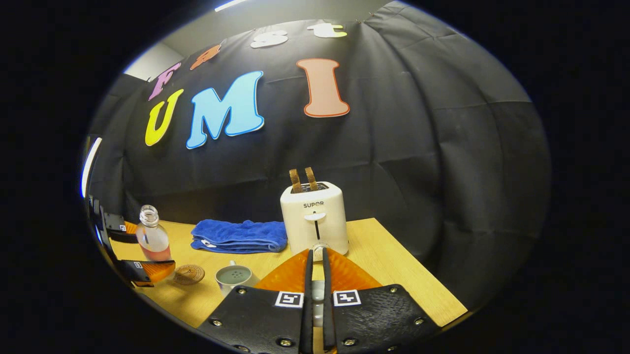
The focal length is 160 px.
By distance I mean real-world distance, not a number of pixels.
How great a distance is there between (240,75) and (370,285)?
768mm

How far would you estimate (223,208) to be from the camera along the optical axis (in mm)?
505

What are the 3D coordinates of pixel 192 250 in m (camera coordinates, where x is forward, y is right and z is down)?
(0.315, -0.365, 0.235)

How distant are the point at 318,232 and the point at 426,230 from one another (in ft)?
1.313

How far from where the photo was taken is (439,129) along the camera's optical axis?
34.0 cm

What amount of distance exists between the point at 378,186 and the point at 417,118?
11.91 inches

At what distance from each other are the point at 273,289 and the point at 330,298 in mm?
35

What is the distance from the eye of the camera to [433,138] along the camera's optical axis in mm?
367

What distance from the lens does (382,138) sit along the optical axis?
0.488m

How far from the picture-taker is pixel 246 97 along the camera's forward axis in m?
0.459

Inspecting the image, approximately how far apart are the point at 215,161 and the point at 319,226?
455 mm

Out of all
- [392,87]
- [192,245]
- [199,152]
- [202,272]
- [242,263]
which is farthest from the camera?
[199,152]

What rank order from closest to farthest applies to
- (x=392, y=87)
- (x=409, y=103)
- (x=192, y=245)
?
(x=192, y=245)
(x=409, y=103)
(x=392, y=87)

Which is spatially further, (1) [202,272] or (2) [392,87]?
(2) [392,87]

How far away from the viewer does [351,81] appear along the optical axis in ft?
1.598

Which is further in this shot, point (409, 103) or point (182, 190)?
point (182, 190)

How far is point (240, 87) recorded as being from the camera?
0.456 m

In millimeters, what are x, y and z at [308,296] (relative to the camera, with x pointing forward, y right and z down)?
(65, -4, 74)

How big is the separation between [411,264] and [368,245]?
125mm

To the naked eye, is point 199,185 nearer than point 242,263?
No

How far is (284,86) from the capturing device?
46.9 centimetres

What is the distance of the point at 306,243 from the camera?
11.17 inches

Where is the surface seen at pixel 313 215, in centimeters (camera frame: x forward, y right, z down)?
(27.4, -0.3, 7.1)
